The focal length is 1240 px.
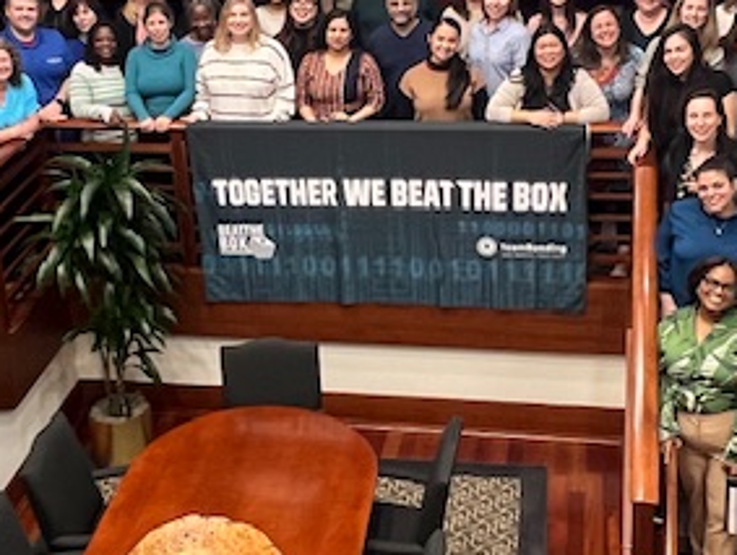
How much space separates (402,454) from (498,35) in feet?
7.39

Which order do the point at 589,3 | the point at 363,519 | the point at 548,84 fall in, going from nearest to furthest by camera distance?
1. the point at 363,519
2. the point at 548,84
3. the point at 589,3

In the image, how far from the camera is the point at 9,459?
624 centimetres

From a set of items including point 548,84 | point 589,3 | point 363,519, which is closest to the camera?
point 363,519

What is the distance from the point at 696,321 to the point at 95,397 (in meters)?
3.64

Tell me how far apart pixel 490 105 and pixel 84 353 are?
105 inches

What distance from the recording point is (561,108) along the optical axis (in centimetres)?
593

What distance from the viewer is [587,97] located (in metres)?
5.89

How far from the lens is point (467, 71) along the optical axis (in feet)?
20.0

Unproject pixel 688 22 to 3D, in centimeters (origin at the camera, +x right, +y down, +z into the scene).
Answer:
(154, -123, 597)

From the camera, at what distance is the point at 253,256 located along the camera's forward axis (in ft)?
21.1

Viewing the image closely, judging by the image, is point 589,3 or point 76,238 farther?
point 589,3

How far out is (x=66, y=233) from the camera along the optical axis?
19.8 feet

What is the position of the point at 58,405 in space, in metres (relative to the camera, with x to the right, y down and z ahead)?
(-1.69, 0.69, 6.80)

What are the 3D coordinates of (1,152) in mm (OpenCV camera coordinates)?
(-1796, -612, 6015)

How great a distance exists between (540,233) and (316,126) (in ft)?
3.96

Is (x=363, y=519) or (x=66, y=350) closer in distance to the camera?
(x=363, y=519)

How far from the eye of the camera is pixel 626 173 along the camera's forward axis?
5.88m

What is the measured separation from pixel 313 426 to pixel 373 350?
1.55 meters

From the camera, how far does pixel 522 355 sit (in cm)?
643

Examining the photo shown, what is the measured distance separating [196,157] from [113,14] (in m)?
2.95

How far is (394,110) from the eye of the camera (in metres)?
6.24

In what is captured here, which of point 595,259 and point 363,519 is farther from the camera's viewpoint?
point 595,259
